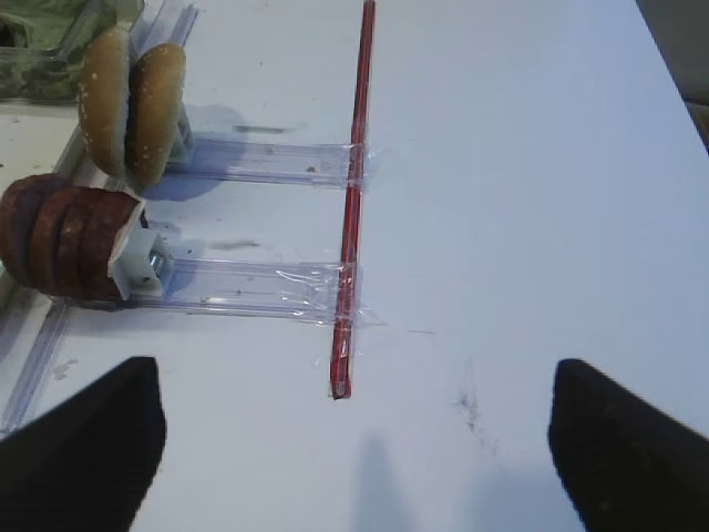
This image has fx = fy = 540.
The range from the camera to the point at <466, 39> is 50 centimeters.
Measured from the camera, the point at <578, 81> is 46 centimeters away.
The distance between the lens and the point at <122, 460> is 10 centimeters.
Of the point at <406, 235> and the point at <91, 276>, the camera is farther from the point at <406, 235>.
Looking through the camera, the point at <569, 299> is about 34 centimeters away.
Along the camera's viewing axis, the point at <278, 288> is 33 centimeters out.
The distance from the point at <91, 276> to the point at <578, 81> is 41 centimeters.
The point at <569, 299> and the point at <406, 235> are 11 centimeters apart.
